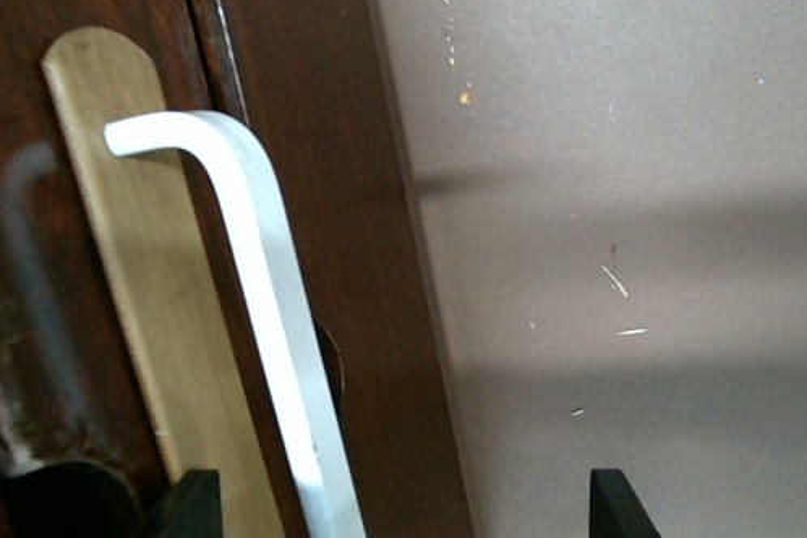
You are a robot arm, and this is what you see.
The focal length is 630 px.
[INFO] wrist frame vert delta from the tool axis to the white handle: Up: 82 mm.
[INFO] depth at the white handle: 130 mm.
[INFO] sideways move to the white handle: Left: 33 mm.
